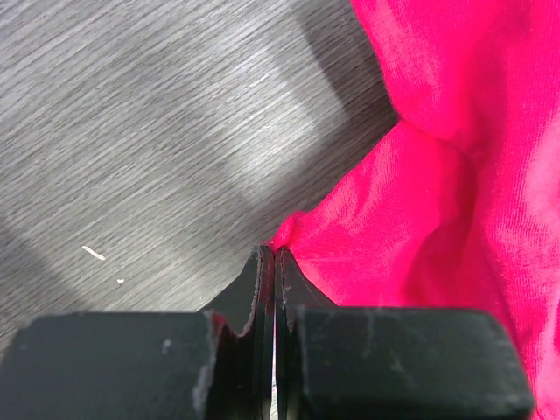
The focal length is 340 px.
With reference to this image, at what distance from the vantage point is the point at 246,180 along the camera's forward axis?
0.518 feet

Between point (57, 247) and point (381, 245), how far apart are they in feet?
0.471

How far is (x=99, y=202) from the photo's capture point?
150 mm

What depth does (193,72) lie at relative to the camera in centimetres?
14.3

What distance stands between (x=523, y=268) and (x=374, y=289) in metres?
0.063

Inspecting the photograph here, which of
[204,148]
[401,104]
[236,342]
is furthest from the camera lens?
[204,148]

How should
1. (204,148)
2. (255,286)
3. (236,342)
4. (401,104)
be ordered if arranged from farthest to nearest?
(204,148), (401,104), (255,286), (236,342)

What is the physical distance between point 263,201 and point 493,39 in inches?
4.13

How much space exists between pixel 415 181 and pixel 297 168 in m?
0.052

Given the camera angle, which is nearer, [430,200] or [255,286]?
[255,286]

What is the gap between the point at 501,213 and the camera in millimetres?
108

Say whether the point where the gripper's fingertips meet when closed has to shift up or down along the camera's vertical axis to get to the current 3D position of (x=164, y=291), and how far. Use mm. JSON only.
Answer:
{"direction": "down", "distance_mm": 20}

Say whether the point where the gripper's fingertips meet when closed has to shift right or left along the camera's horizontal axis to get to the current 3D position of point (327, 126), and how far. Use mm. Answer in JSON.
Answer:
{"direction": "right", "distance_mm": 25}

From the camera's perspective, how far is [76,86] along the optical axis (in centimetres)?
13.8

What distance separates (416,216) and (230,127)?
0.292ft

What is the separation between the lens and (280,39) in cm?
14.5

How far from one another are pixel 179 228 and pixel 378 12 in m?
0.119

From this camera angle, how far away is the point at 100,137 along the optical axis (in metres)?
0.144

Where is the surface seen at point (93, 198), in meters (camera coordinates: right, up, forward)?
(-0.082, 0.006, 0.149)

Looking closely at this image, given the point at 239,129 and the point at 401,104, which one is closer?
the point at 401,104

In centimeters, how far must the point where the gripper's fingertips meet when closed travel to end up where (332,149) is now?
5.6

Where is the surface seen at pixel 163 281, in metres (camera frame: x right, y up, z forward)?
(-0.056, -0.033, 0.164)

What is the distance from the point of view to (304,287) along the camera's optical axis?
0.314 feet

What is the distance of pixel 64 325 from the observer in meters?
0.033

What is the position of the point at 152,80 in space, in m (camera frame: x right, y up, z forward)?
(-0.053, 0.054, 0.142)

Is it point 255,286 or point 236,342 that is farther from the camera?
point 255,286

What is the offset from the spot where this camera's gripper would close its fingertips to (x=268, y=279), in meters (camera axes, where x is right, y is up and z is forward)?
(0.000, -0.002, -0.046)
